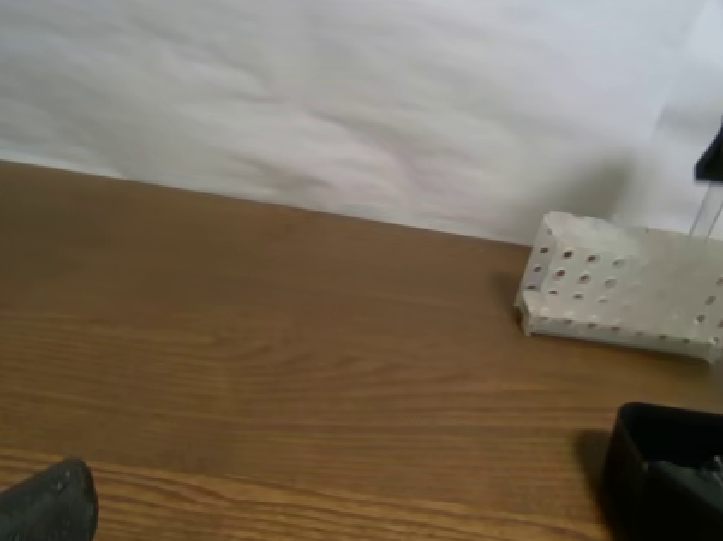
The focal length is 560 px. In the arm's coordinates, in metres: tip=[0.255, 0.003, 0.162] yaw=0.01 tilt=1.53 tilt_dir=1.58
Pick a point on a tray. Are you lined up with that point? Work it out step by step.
Tray: pixel (631, 480)
Going straight down, the gripper lands: below the image
Gap right in the image ≈ 0.170 m
Gap up in the image ≈ 0.167 m
Image right, in the arm's axes = (cos(yaw), sin(yaw)) = (cos(0.01), sin(0.01)) = (1.000, 0.010)
Image up, in the arm's axes = (-sin(yaw), cos(yaw)) = (-0.010, 1.000)
Move = gap right * image right + gap up * image up = 0.170 * (1.000, 0.010) + 0.167 * (-0.010, 1.000) = (0.168, 0.169) m
Goal = tip + move = (0.255, 0.003) + (0.168, 0.169) = (0.423, 0.172) m
Length of the move = sqrt(0.168^2 + 0.169^2) = 0.238 m
Lined up (within 0.02 m)? 0.238 >= 0.02, so no
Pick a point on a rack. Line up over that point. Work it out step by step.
Rack: pixel (639, 286)
Going straight down, the gripper lands: below the image
Gap right in the image ≈ 0.232 m
Gap up in the image ≈ 0.358 m
Image right, in the arm's axes = (cos(yaw), sin(yaw)) = (cos(0.01), sin(0.01)) = (1.000, 0.010)
Image up, in the arm's axes = (-sin(yaw), cos(yaw)) = (-0.010, 1.000)
Move = gap right * image right + gap up * image up = 0.232 * (1.000, 0.010) + 0.358 * (-0.010, 1.000) = (0.228, 0.360) m
Goal = tip + move = (0.255, 0.003) + (0.228, 0.360) = (0.483, 0.363) m
Length of the move = sqrt(0.228^2 + 0.360^2) = 0.426 m
Lined up to begin with (within 0.02 m)? 0.426 >= 0.02, so no
